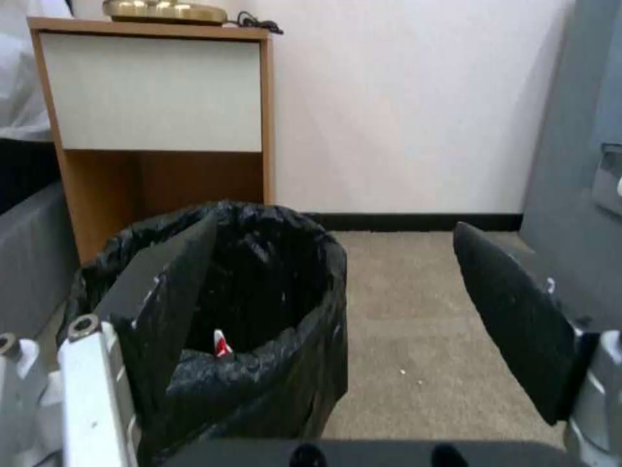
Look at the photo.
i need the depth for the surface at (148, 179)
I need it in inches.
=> Estimated at 35.5 inches.
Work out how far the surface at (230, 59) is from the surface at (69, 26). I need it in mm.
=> Best guess: 258 millimeters.
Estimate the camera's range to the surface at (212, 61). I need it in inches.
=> Looks like 21.8 inches.
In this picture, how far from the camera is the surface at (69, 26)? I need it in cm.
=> That's 51.5 centimeters.
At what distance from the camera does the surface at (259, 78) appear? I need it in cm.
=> The depth is 57.2 centimeters.
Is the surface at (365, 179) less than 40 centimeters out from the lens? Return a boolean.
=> false
